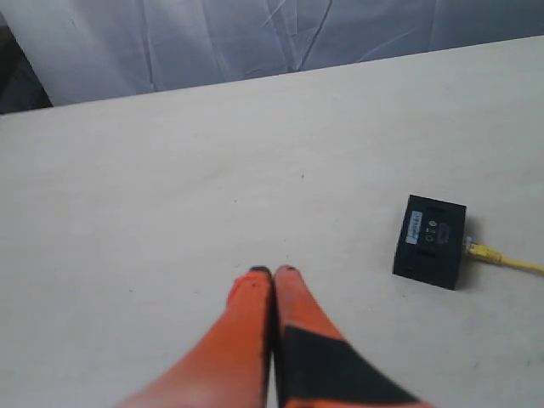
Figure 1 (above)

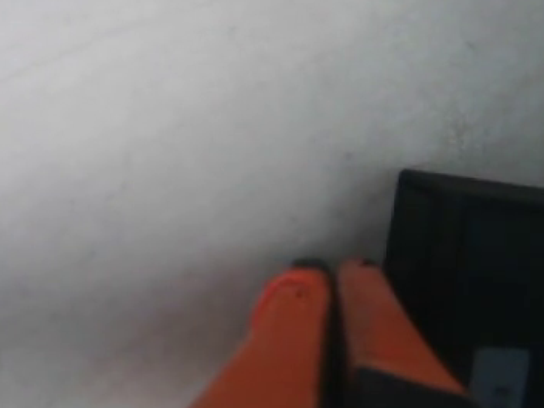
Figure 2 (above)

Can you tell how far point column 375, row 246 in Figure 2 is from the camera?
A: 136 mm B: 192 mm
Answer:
A
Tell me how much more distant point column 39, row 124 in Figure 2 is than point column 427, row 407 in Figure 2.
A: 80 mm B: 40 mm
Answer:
B
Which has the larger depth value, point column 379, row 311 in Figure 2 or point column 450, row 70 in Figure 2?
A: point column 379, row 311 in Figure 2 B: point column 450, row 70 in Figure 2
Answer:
B
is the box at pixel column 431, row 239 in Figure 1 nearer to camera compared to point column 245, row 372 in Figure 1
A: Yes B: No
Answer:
B
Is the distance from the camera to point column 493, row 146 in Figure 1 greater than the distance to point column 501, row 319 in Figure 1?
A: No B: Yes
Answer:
B
